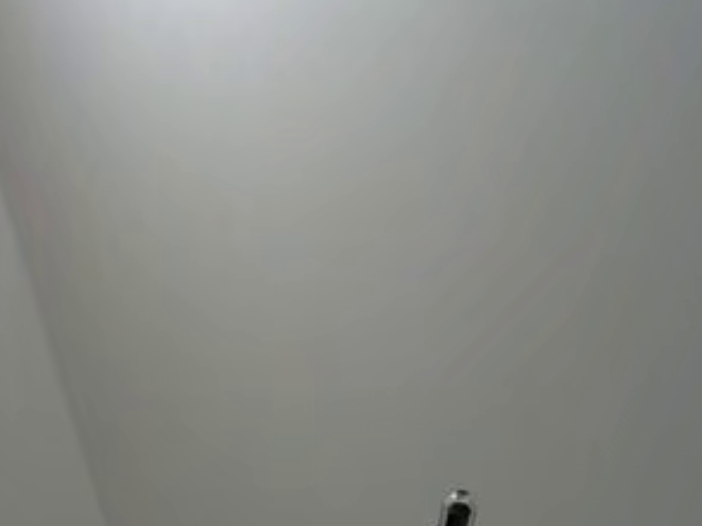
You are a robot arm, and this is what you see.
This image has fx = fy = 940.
farther-by the surface at (96, 191) vs the surface at (393, 191) - 0.23 metres
viewer distance to the surface at (310, 41) - 0.66 metres
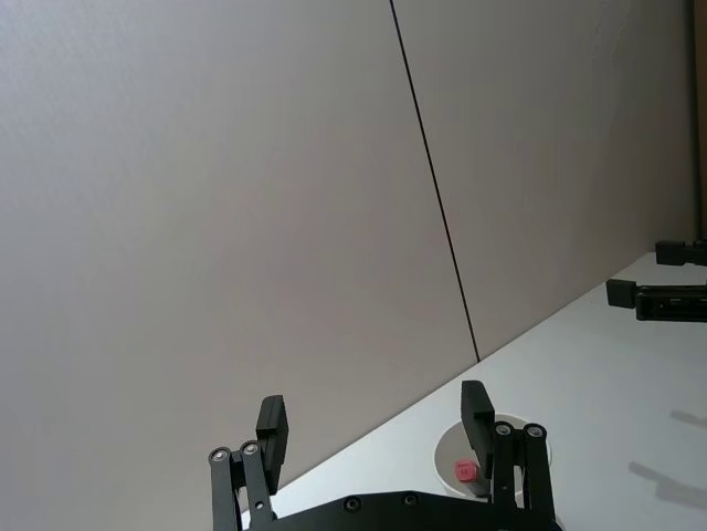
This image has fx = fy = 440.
farther-by the surface at (373, 245) vs the surface at (267, 113) - 0.08 metres
viewer distance to the surface at (339, 195) - 0.50 metres
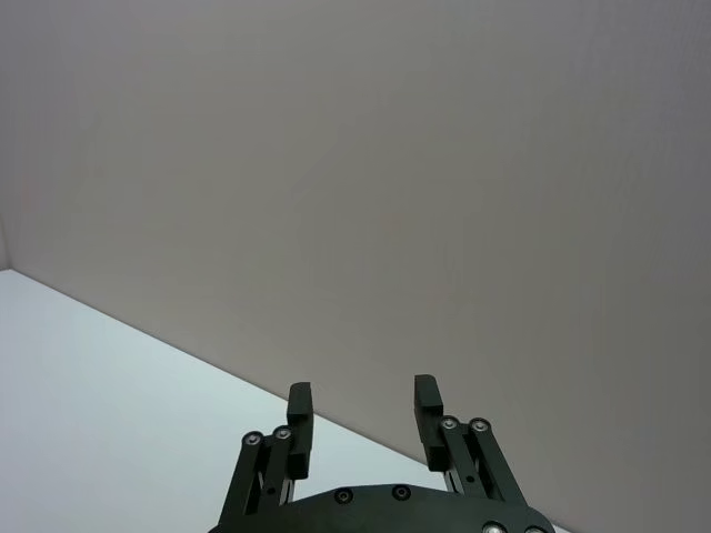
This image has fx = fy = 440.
farther-by the surface at (318, 214) vs the surface at (651, 381) - 0.10 metres
viewer distance to the surface at (612, 208) - 0.28 metres
